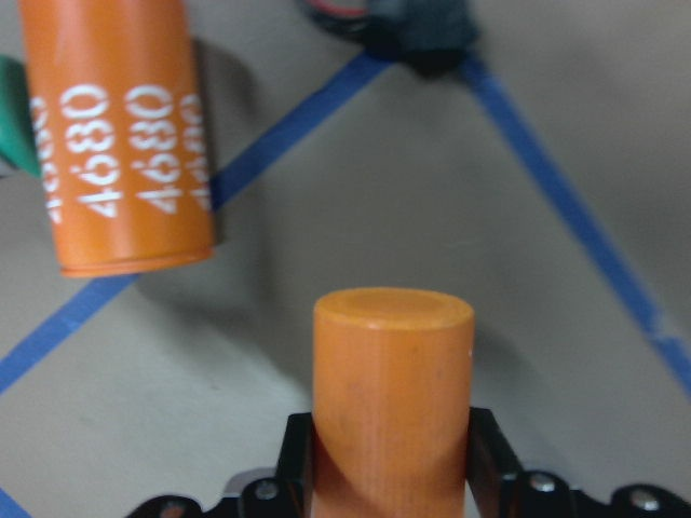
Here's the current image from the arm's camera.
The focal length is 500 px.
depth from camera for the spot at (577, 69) 184mm
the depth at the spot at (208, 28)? 175mm
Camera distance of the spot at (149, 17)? 137mm
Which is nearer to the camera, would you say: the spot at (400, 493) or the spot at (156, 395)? the spot at (400, 493)
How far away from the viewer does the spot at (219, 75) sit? 177mm
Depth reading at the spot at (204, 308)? 188mm
